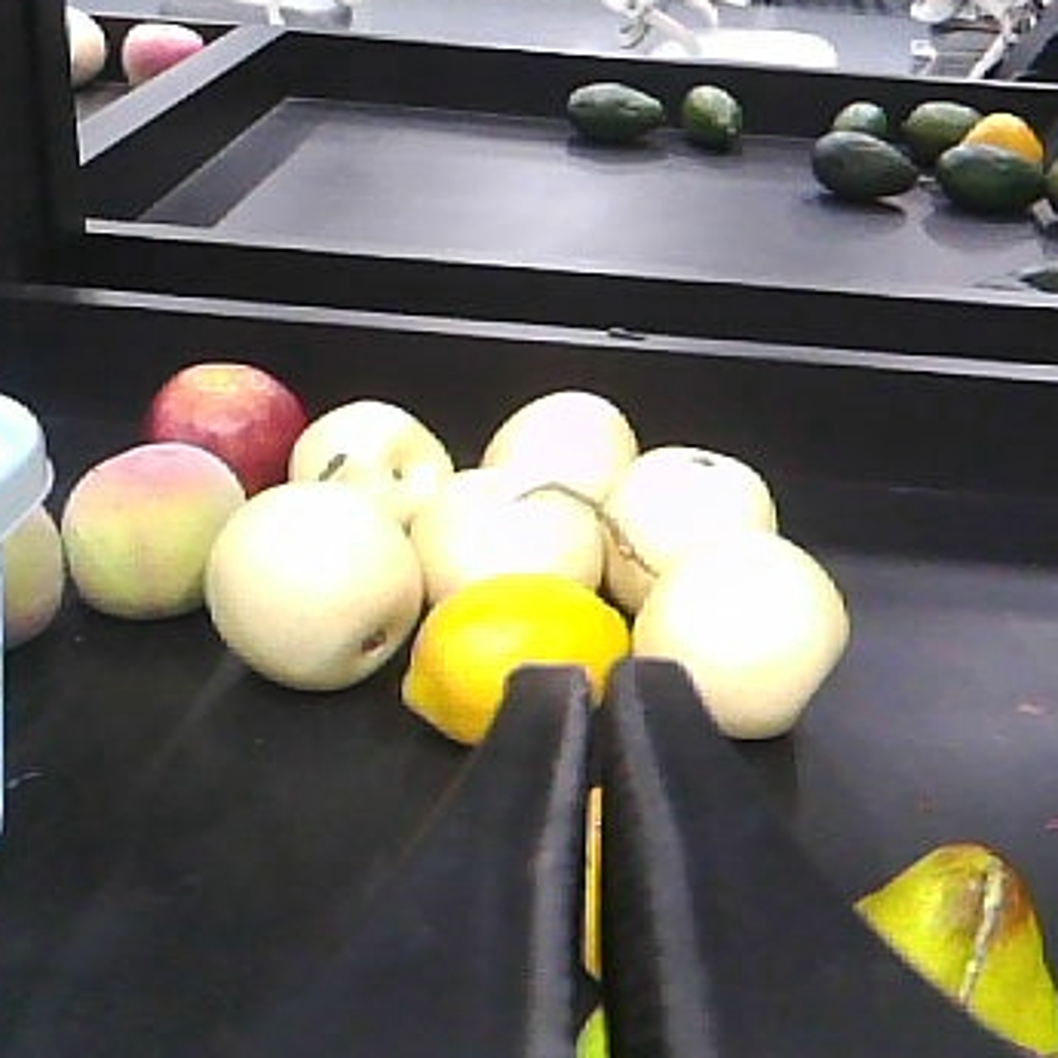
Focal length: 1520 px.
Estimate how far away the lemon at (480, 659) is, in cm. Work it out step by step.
True size ≈ 8.6 cm
Edge pixels: (401, 694), (607, 606)
Size in the image = sqrt((607 - 401)^2 + (694 - 606)^2) = 224 px
Depth = focal length * true size / size in the image = 1520 * 8.6 / 224 = 58.4 cm
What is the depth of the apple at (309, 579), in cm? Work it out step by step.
True size ≈ 8.4 cm
Edge pixels: (240, 510), (388, 658)
Size in the image = sqrt((388 - 240)^2 + (658 - 510)^2) = 209 px
Depth = focal length * true size / size in the image = 1520 * 8.4 / 209 = 61.1 cm
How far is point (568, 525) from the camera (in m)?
0.644
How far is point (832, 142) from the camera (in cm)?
138.1
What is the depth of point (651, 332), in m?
0.921
